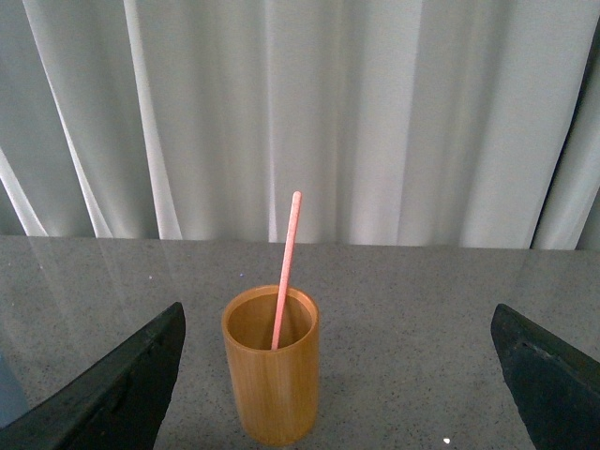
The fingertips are 0.279 m off the table.
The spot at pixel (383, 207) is 0.075 m above the table.
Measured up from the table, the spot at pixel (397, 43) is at 0.322 m.
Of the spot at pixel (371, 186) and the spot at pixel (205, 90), the spot at pixel (371, 186) is lower.
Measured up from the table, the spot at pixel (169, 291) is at 0.000 m.
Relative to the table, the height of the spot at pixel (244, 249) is 0.000 m.
